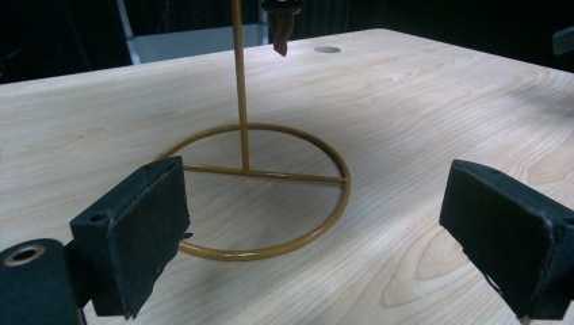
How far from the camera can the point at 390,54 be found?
0.532 meters

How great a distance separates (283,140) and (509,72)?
418mm

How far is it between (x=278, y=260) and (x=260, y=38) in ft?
6.139

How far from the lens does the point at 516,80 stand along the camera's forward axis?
16.95 inches

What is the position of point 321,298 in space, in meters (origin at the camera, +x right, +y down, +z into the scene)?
(0.018, 0.069, 0.150)

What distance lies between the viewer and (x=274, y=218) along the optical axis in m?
0.196

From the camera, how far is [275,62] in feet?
1.577

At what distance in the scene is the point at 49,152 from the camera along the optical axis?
0.850 feet

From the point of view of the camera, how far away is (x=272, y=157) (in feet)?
0.839

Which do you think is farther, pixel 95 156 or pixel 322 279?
pixel 95 156

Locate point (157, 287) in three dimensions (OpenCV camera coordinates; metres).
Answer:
(-0.068, 0.066, 0.154)

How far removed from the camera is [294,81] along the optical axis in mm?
408

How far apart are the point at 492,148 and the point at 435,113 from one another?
3.07 inches

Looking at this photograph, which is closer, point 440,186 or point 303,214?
point 303,214

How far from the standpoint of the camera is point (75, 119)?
310 mm

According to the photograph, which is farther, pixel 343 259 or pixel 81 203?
pixel 81 203

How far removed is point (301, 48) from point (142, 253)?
546 millimetres
